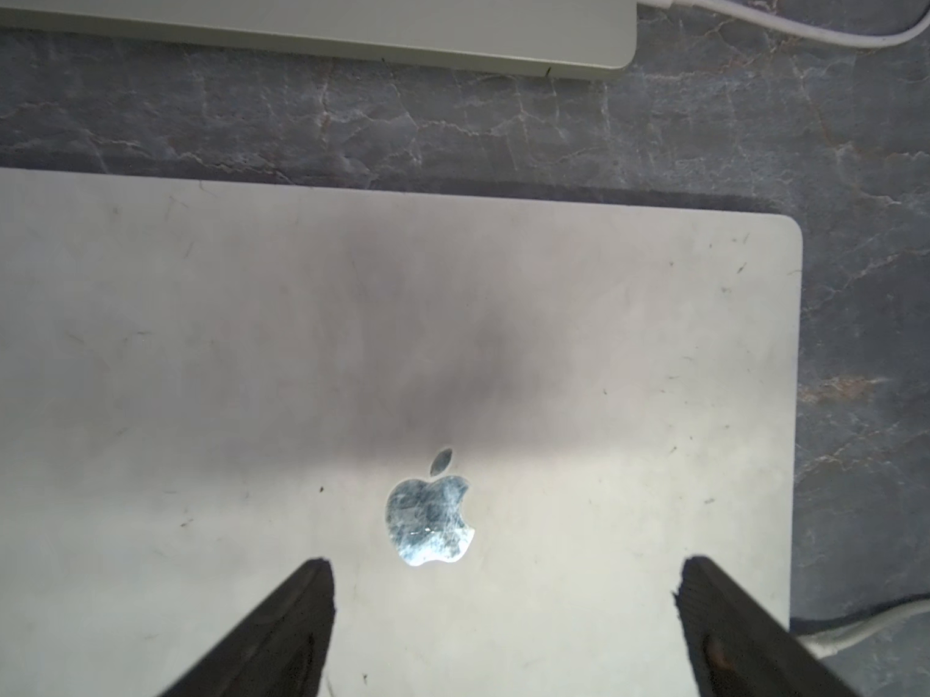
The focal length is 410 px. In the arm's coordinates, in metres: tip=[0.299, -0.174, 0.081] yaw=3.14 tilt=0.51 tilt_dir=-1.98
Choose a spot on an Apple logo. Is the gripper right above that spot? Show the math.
Apple logo: at (431, 518)
Spot straight below the gripper: (464, 496)
Error right in the picture ≈ -0.012 m
Error up in the picture ≈ -0.007 m
Picture right, in the arm's axes = (cos(yaw), sin(yaw)) = (cos(3.14), sin(3.14)) = (-1.000, 0.002)
Picture up, in the arm's axes = (-sin(yaw), cos(yaw)) = (-0.002, -1.000)
Move = error right × picture right + error up × picture up = -0.012 × (-1.000, 0.002) + (-0.007) × (-0.002, -1.000) = (0.012, 0.007) m
Target = tip + move = (0.299, -0.174) + (0.012, 0.007) = (0.311, -0.167) m
Length of the move = √(0.012² + 0.007²) = 0.014 m
Lined up (within 0.02 m)? 0.014 < 0.02, so yes
